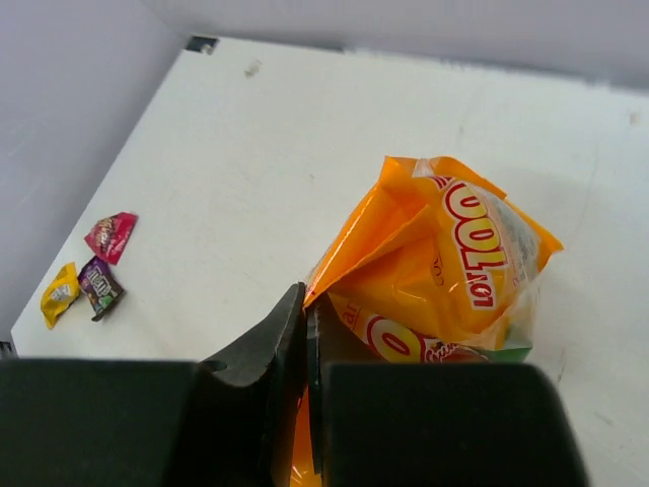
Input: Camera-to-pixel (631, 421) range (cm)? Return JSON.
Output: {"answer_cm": 24.5}
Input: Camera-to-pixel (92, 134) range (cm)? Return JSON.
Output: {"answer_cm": 78.3}
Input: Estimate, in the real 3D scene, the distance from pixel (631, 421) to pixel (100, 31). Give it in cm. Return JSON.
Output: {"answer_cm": 92.5}
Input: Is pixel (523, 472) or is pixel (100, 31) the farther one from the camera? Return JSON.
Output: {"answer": "pixel (100, 31)"}
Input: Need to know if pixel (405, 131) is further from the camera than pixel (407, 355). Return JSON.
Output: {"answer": true}
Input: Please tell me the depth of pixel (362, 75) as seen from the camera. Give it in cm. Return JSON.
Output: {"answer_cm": 48.3}
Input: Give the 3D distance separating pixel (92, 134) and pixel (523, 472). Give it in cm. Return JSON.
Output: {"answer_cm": 92.5}
